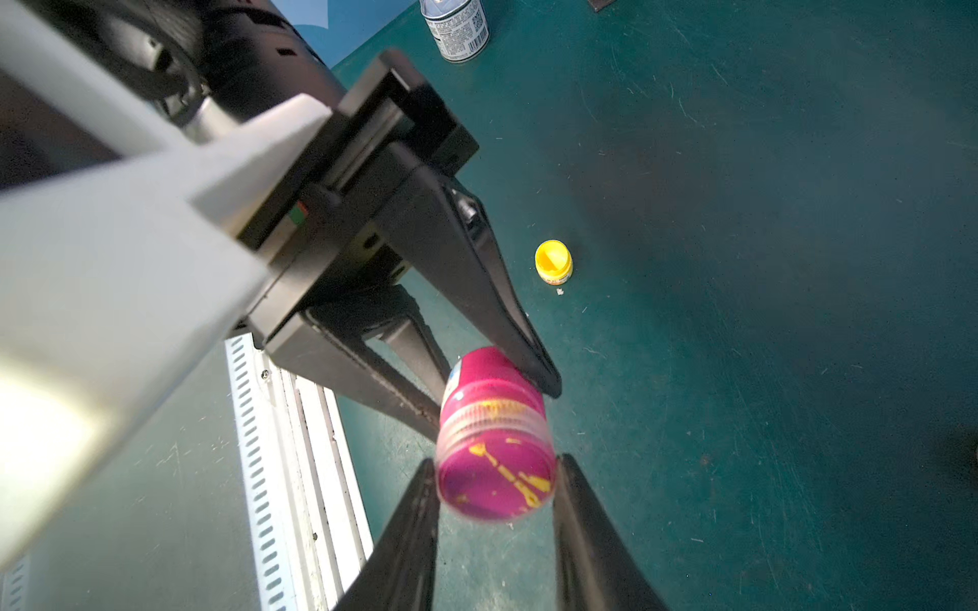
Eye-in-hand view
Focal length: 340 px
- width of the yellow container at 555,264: 3.3 centimeters
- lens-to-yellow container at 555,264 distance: 31.5 centimeters
